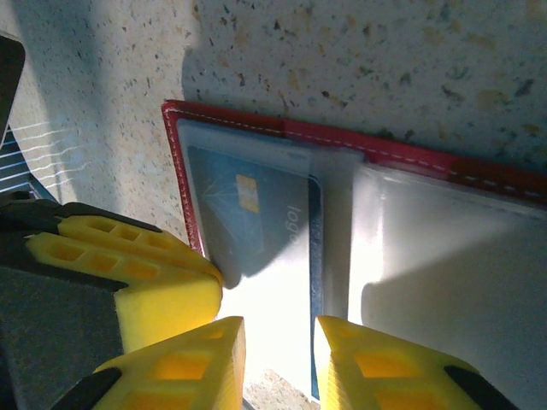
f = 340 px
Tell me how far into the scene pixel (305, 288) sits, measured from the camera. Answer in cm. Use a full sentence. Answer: The distance between the lens and pixel (305, 288) is 9.9 cm.
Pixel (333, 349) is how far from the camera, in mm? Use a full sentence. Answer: The range from the camera to pixel (333, 349) is 70 mm.
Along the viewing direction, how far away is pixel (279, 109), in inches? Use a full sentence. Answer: Seen from the camera, pixel (279, 109) lies at a depth of 3.5 in.
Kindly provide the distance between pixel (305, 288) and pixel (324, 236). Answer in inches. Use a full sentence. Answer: In the real scene, pixel (305, 288) and pixel (324, 236) are separated by 0.8 in, point to point.
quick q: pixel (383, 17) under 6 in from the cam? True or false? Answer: True
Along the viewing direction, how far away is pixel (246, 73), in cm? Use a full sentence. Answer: Pixel (246, 73) appears at a camera distance of 9.3 cm.
